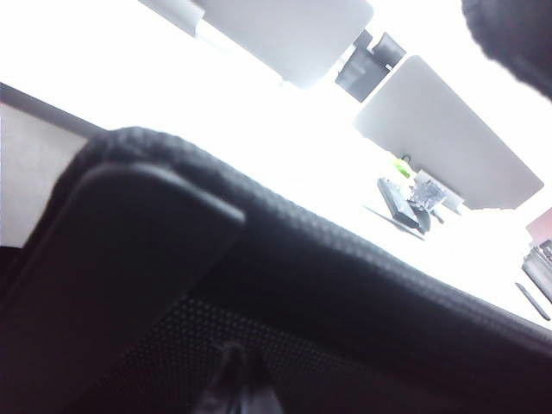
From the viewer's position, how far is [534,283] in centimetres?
177.5

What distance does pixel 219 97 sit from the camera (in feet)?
2.630

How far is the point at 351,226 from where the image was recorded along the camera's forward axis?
2.574ft

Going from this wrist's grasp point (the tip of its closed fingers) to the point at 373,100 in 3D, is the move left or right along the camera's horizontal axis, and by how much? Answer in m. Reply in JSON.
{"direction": "right", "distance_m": 0.320}

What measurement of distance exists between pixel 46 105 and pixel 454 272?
0.981 metres

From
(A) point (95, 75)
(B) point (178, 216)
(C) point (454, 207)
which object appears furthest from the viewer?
(C) point (454, 207)

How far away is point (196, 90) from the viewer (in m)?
0.740

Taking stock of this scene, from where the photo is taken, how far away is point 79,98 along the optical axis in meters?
0.473

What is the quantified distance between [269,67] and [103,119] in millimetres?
801

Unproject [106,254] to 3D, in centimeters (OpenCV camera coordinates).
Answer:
(-4.2, 1.1, 9.3)

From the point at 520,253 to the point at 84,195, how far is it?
2.284m

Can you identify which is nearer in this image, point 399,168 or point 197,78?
point 197,78

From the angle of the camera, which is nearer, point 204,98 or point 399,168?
point 204,98

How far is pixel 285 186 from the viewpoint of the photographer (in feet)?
2.322

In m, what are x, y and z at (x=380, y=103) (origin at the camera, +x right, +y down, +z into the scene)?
(0.340, -0.367, 1.370)

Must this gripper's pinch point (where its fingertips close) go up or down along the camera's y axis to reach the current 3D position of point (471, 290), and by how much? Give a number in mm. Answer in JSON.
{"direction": "down", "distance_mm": 179}

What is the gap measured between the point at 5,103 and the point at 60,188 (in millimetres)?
424

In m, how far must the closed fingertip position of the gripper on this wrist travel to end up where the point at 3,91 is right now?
0.451

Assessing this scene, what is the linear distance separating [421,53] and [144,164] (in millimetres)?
1440

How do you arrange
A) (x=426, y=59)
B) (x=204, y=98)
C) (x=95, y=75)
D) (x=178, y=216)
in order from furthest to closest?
(x=426, y=59), (x=204, y=98), (x=95, y=75), (x=178, y=216)

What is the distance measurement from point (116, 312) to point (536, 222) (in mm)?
2484

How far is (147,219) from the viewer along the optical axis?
86 millimetres

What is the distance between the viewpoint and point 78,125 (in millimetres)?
452

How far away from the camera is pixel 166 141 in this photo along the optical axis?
0.085 m

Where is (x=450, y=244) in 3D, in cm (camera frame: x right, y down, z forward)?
(53.3, 11.6, 125.2)

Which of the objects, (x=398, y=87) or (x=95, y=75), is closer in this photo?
(x=95, y=75)

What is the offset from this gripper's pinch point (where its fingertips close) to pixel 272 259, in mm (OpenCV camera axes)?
(7, -25, 1)
